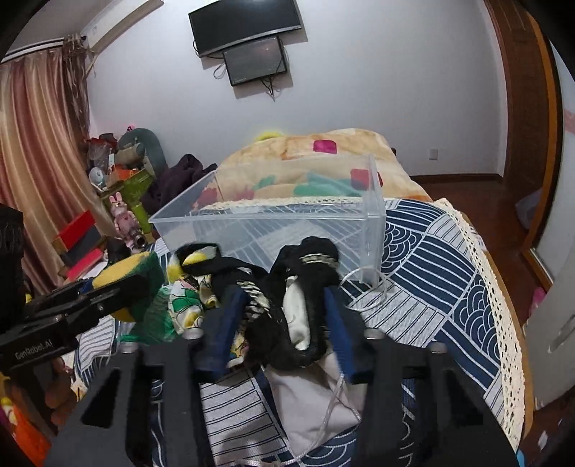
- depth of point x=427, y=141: 1305 millimetres.
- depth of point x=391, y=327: 147 millimetres.
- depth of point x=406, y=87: 1099 millimetres.
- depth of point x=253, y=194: 385 millimetres.
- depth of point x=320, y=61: 1099 millimetres.
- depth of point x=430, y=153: 1358 millimetres.
